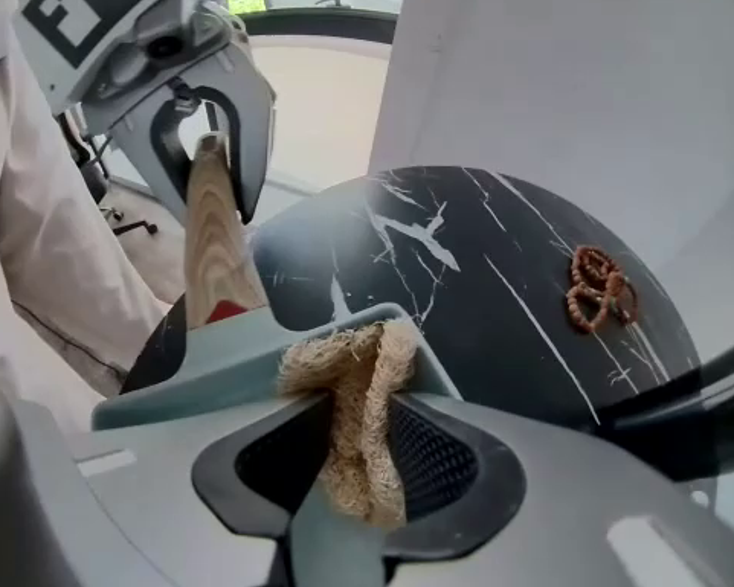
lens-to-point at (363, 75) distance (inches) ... 27.5
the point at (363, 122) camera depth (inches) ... 34.6
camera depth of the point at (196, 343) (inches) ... 3.5
